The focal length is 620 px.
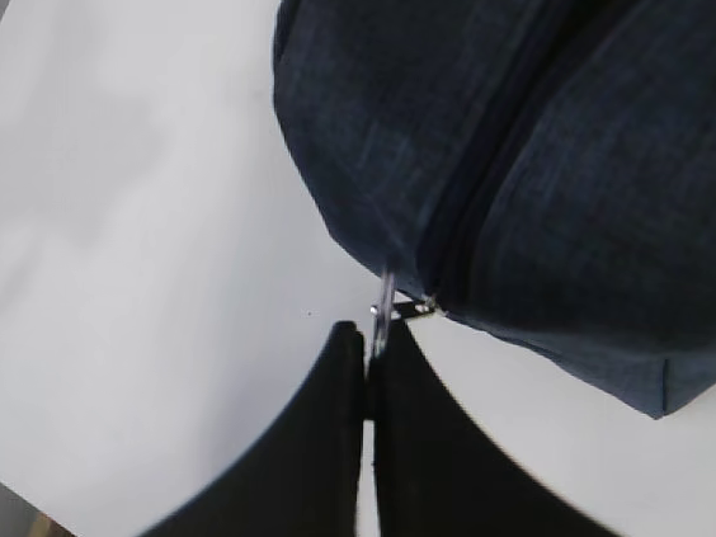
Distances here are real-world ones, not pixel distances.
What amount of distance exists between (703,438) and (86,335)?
0.369m

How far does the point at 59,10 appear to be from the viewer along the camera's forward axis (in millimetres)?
560

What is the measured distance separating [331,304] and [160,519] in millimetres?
158

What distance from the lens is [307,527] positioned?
0.062 metres

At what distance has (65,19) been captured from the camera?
1.809ft

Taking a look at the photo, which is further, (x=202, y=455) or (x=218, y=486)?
(x=202, y=455)

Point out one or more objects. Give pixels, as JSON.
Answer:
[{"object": "bag", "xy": [536, 142]}]

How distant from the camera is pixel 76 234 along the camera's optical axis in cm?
46.5

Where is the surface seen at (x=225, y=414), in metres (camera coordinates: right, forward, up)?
(-0.075, 0.361, -0.082)

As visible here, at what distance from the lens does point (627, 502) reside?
255mm

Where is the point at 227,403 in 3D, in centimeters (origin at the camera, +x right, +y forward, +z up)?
(-7.4, 36.1, -7.6)

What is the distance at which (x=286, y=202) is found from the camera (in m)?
0.374

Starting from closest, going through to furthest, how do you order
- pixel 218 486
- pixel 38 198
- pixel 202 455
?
pixel 218 486 < pixel 202 455 < pixel 38 198

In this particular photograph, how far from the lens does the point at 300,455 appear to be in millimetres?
77

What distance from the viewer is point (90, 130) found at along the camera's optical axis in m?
0.490

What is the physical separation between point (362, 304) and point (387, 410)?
24.2 cm

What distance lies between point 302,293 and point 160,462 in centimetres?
13.1
